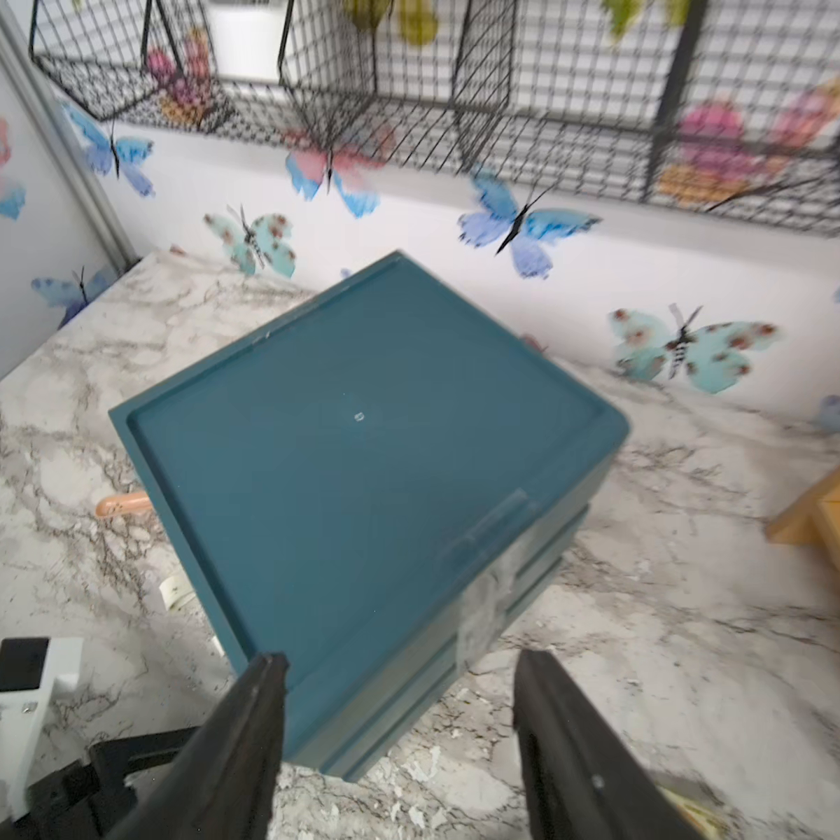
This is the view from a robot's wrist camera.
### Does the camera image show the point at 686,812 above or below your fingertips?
Below.

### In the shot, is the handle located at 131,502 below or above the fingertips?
Above.

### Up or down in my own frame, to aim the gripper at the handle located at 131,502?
Down.

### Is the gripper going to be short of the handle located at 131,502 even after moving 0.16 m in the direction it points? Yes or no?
Yes.

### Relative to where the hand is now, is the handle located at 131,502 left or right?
Left.

